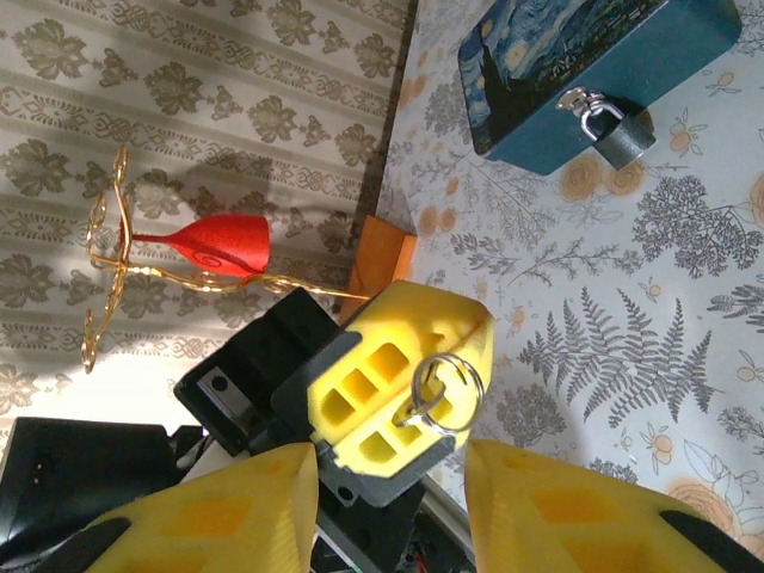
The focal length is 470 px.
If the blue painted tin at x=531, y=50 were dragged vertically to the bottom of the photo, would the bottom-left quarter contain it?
No

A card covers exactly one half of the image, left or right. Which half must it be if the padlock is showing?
Left

